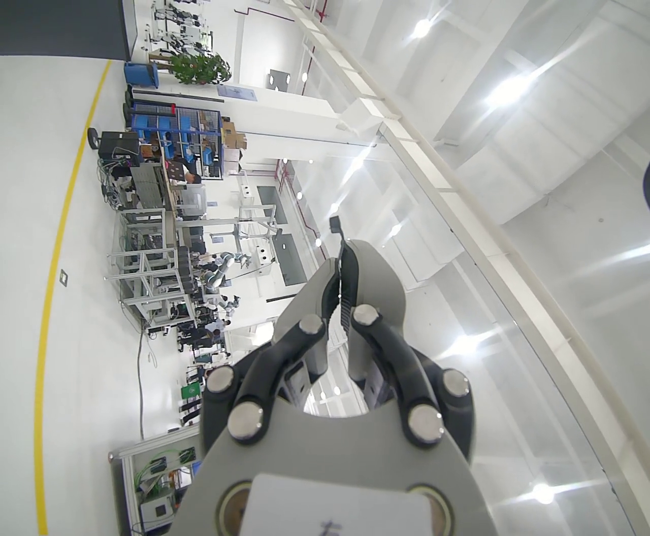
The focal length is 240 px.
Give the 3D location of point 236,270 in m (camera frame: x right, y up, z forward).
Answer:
(-2.084, -0.307, 5.210)

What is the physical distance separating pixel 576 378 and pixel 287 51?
8.300 meters

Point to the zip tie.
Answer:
[336, 223]

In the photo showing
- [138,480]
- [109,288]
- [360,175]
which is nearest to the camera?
[138,480]

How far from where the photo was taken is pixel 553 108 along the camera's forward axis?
2.583 m

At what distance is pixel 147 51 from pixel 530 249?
281.40 inches

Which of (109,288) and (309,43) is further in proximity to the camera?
(309,43)

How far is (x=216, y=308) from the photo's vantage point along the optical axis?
4714mm

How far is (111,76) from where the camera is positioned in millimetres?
3333

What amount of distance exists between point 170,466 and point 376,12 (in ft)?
23.952

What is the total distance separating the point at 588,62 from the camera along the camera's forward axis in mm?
2227

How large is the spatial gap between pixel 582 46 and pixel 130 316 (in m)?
6.391

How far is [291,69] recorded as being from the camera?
20.857 feet

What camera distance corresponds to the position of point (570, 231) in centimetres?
277.9

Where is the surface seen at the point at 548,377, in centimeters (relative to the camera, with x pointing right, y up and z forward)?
(235.3, -133.8, 259.9)

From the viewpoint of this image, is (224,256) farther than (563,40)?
Yes

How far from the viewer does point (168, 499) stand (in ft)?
6.818

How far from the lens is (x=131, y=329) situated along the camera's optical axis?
3349 mm
